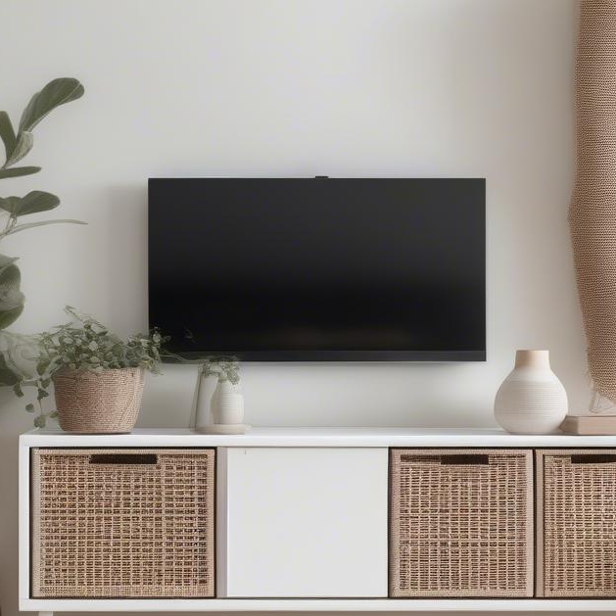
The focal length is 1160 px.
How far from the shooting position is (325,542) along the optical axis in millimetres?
3137

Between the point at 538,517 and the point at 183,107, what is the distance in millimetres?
1600

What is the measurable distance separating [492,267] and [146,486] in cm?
123

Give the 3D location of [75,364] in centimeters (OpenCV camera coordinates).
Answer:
(-64, 16, 320)

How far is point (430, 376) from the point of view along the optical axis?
11.6 feet

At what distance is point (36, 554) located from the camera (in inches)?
124

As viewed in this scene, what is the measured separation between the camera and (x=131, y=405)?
3228 millimetres

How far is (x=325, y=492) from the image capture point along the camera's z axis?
3146mm

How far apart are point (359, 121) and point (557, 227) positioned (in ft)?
2.25

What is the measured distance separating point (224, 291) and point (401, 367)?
58 cm

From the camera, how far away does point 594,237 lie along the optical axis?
347 cm

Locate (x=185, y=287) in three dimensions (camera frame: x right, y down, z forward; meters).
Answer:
(-0.36, -0.06, 3.46)

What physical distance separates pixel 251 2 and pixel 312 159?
1.69 ft

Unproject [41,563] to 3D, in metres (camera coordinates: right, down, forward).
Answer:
(-0.72, 0.69, 3.15)

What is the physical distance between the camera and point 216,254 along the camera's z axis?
3.47 meters

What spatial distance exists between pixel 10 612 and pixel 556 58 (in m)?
2.37

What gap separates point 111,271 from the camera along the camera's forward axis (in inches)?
139

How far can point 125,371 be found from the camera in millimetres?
3200
